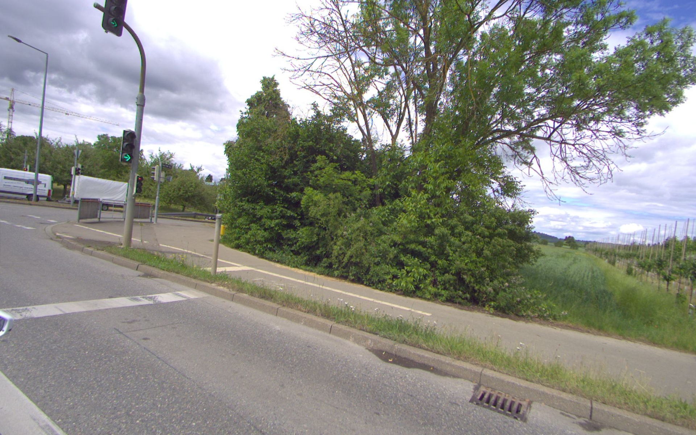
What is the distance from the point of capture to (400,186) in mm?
11784

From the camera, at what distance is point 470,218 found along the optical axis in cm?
1013

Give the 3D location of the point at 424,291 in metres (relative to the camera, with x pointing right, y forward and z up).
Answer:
(2.12, 10.09, -1.75)

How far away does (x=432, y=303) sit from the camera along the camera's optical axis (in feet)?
31.6

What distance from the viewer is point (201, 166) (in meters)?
62.6

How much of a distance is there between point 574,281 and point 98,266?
2017 cm

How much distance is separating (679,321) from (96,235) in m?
19.5

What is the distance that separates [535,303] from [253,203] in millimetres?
10405

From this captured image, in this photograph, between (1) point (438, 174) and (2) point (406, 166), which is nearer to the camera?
(1) point (438, 174)

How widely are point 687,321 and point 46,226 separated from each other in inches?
873

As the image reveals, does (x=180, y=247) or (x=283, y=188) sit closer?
(x=180, y=247)

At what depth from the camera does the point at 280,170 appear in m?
13.1

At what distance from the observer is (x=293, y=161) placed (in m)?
14.0

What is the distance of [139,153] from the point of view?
9.75 m

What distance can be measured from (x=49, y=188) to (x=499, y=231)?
126 feet

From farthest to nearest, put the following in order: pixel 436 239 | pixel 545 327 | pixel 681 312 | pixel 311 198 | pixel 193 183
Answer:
pixel 193 183 > pixel 681 312 > pixel 311 198 > pixel 436 239 > pixel 545 327

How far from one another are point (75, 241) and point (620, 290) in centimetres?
2087

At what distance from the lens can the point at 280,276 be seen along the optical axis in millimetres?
9818

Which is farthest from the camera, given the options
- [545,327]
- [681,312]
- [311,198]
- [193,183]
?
[193,183]

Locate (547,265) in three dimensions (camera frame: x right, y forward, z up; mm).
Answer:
(13366, 24106, -2505)

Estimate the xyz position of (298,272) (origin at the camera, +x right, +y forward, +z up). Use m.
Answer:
(-1.62, 11.24, -1.36)

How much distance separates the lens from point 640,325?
10073mm
